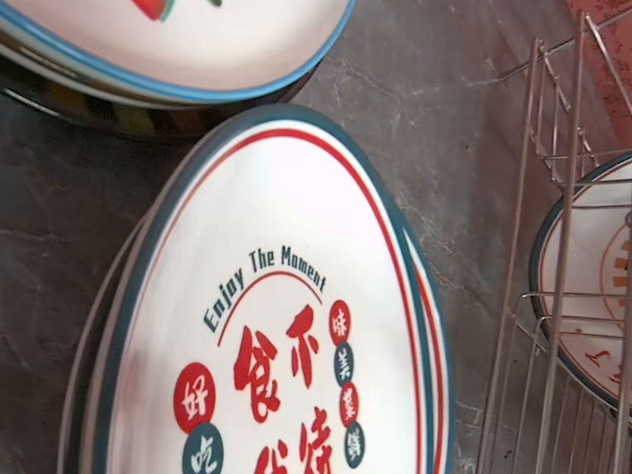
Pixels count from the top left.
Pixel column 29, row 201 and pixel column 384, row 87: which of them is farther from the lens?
Pixel column 384, row 87.
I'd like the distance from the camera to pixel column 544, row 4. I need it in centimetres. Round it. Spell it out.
Forty-nine centimetres.
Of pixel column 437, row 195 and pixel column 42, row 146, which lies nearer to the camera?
Pixel column 42, row 146.
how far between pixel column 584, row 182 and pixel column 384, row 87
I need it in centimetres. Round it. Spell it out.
Eighteen centimetres.
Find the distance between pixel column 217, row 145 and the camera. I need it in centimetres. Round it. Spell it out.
Fourteen centimetres.
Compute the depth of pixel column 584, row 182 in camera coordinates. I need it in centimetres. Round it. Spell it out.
Thirty-nine centimetres.
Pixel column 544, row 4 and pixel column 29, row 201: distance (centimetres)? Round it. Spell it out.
Forty-seven centimetres.
